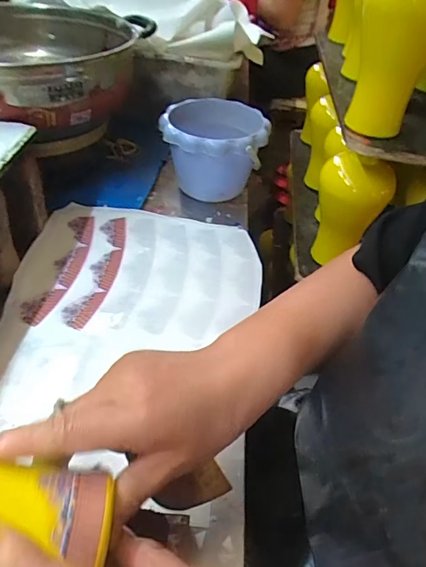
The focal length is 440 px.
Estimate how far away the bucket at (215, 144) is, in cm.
67.3
